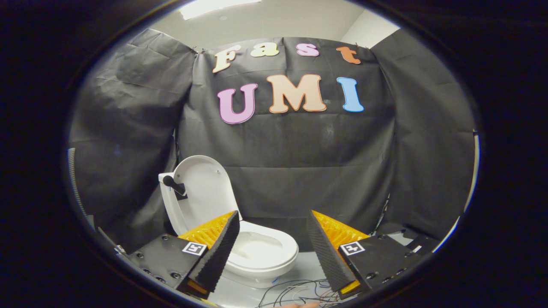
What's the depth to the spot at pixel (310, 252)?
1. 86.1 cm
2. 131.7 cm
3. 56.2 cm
1
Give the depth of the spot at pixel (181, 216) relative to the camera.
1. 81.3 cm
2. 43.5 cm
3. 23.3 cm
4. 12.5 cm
2
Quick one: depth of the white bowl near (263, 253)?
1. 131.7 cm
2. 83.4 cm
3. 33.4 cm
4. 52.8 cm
4
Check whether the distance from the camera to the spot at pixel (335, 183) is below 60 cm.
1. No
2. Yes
1
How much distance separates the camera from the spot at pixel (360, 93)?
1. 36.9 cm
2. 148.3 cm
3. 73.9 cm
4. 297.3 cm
3
